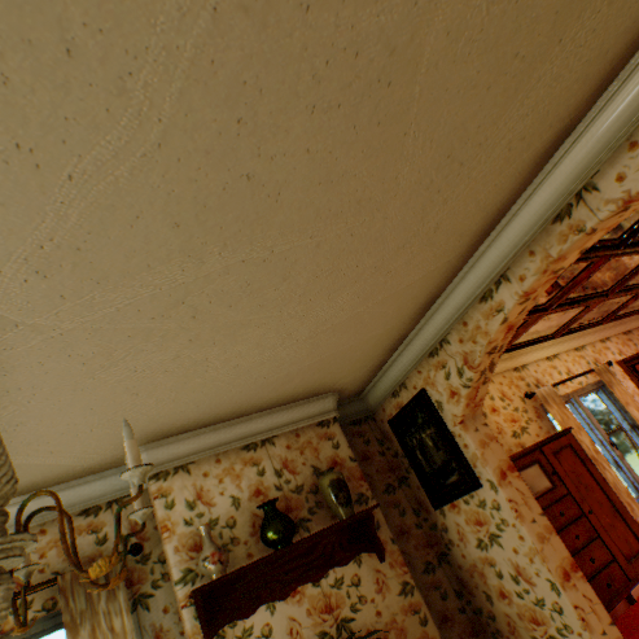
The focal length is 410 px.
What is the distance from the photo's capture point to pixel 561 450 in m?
4.36

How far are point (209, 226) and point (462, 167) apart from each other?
1.36m

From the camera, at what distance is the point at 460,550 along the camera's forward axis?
3758 millimetres

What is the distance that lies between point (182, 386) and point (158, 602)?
68.0 inches

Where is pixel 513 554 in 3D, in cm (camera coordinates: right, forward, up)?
(161, 322, -194)

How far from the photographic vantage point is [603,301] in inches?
228

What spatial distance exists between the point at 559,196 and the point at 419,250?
0.89 m

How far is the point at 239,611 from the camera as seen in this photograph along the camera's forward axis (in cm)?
289

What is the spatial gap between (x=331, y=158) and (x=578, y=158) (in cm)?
157

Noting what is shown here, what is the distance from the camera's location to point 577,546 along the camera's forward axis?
3.66m

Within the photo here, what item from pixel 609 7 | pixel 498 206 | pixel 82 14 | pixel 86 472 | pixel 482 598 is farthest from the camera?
pixel 482 598

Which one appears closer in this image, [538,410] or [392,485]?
[392,485]

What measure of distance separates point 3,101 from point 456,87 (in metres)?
1.62

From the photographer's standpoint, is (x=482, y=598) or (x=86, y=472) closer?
(x=86, y=472)

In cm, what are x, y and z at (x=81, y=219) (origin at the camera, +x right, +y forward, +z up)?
(-88, 160, 36)

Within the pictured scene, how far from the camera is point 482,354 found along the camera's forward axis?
10.7 ft

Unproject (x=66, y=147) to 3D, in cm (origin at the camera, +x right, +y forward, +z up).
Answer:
(-79, 139, 54)

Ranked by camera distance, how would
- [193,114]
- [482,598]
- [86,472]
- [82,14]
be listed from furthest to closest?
[482,598] → [86,472] → [193,114] → [82,14]

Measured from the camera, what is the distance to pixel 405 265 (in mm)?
2815

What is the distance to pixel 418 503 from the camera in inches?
165

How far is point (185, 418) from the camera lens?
3303 millimetres

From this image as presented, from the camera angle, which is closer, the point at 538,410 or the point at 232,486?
the point at 232,486

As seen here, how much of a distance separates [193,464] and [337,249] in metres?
2.27
